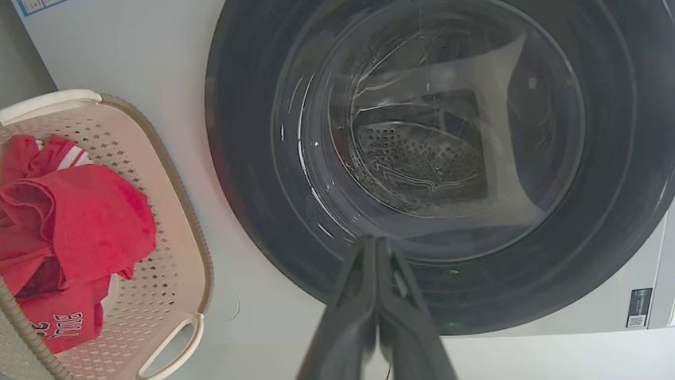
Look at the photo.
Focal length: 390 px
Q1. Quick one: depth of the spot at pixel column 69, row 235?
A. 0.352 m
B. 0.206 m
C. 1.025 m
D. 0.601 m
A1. A

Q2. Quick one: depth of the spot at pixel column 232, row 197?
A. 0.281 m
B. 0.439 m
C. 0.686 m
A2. B

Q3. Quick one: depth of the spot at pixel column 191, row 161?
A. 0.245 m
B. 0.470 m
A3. B

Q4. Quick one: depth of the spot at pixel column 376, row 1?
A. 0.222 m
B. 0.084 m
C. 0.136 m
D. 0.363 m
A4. D

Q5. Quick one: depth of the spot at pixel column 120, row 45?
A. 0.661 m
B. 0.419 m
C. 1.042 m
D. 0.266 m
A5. B

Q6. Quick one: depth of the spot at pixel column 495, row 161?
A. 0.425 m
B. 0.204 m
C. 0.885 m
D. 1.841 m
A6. A

